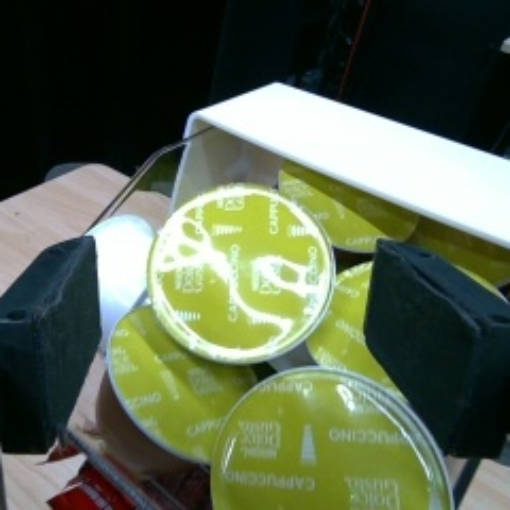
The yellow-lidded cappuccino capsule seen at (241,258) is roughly 52 millimetres across.
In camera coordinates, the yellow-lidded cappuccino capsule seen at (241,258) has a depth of 131 millimetres.
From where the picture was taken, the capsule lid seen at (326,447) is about 106 millimetres away.
